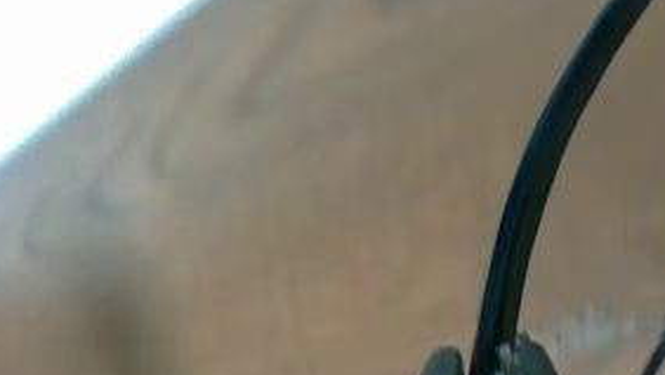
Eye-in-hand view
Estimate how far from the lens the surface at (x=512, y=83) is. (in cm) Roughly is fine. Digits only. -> 38
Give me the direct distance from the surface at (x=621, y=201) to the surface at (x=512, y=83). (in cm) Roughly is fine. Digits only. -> 9
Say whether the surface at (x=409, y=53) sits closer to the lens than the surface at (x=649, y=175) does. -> No.
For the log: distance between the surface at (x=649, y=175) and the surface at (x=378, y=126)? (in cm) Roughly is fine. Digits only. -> 17
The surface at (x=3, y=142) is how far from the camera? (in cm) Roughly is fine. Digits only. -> 75
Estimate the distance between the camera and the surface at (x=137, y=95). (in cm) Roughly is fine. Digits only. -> 65
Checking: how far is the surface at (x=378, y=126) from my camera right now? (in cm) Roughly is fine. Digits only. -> 45
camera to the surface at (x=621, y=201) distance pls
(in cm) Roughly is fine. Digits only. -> 33
